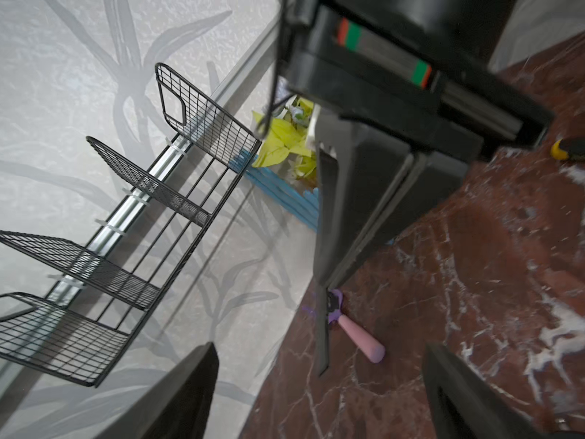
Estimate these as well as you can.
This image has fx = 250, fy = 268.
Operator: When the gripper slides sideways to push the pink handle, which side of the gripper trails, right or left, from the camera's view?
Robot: left
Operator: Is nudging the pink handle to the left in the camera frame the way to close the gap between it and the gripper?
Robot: yes
